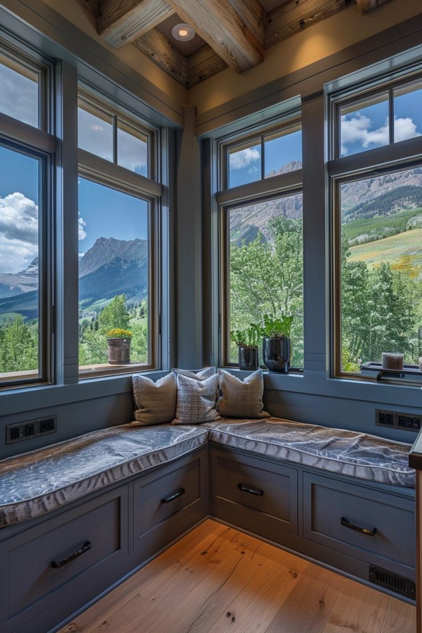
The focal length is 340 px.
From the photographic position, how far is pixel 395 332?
224 centimetres

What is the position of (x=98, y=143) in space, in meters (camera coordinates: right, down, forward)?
(-0.83, -1.27, 2.51)

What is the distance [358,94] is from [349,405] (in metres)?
2.13

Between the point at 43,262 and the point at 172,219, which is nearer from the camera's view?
the point at 43,262

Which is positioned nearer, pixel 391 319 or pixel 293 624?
pixel 293 624

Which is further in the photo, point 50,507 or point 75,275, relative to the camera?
point 75,275

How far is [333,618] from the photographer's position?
1.50 metres

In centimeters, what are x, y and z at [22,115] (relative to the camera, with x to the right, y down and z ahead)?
(-115, -122, 208)

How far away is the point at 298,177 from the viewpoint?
8.45 ft

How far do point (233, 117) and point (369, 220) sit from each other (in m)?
1.38

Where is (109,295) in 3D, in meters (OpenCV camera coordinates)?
(-0.78, -0.16, 2.59)

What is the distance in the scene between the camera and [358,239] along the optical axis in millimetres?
2377

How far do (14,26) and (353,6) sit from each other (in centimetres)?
210

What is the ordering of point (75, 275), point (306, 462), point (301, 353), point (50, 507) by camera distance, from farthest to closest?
point (301, 353)
point (75, 275)
point (306, 462)
point (50, 507)

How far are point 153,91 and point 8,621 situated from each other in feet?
10.8

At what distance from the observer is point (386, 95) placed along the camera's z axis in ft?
7.50

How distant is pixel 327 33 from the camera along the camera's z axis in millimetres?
2322

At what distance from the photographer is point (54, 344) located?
85.4 inches

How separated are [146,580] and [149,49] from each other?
11.7 feet

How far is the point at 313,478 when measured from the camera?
1.86 meters

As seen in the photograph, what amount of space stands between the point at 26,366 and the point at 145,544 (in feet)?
4.04

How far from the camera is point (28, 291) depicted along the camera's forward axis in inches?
83.2

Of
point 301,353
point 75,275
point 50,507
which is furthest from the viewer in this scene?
point 301,353
